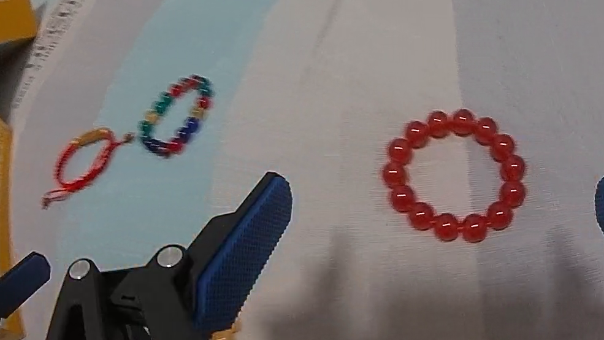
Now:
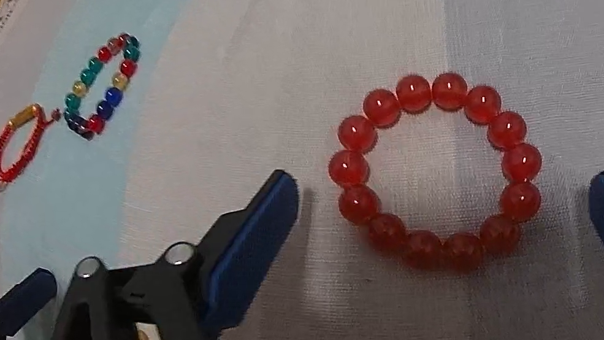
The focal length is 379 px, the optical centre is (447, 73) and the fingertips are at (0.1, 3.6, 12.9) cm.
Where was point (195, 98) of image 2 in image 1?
[271, 129]
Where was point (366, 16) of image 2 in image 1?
[401, 70]
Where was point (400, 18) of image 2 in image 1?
[426, 71]
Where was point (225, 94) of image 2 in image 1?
[296, 126]
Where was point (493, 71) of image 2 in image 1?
[496, 107]
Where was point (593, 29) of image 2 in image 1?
[569, 75]
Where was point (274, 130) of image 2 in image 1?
[337, 152]
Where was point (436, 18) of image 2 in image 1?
[453, 71]
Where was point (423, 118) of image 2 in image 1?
[445, 141]
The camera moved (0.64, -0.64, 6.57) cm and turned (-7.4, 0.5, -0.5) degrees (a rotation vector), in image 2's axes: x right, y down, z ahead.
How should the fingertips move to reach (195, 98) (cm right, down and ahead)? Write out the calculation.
Match in image 1: (271, 129)
Lens distortion: too large to triangulate
Depth ≈ 14.8 cm
Right of the camera ≈ -11.7 cm
Down from the camera ≈ 1.2 cm
Offset = (right, down, depth) − fingertips = (-11.7, 1.2, 14.8) − (0.1, 3.6, 12.9) = (-11.8, -2.4, 1.9) cm
Would the fingertips close on that exact spot? no
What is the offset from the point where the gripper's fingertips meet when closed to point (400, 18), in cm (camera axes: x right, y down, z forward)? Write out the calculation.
Match in image 1: (426, 71)
Lens distortion: small
With the camera's turn undone = (426, 71) rotated by (7.4, -0.5, 0.5) degrees = (423, 22)
Disparity in x = 423 − 400 = 23 px
Pixels from centre = 423 − 447 = -24 px
Depth = (focal length × move right − pixels from centre × move ahead) / disparity = (379 × 0.64 − (-24) × 6.57) / 23 = (242.56 − (-157.68)) / 23 = 400.24 / 23 = 17.4 cm
Right of the camera = (x − centre x) × depth / focal length = (400 − 447) × 17.4 / 379 = -2.2 cm
Down from the camera = (y − centre y) × depth / focal length = (18 − 73) × 17.4 / 379 = -2.5 cm
Offset = (right, down, depth) − fingertips = (-2.2, -2.5, 17.4) − (0.1, 3.6, 12.9) = (-2.3, -6.1, 4.5) cm
Would the fingertips close on that exact spot? no
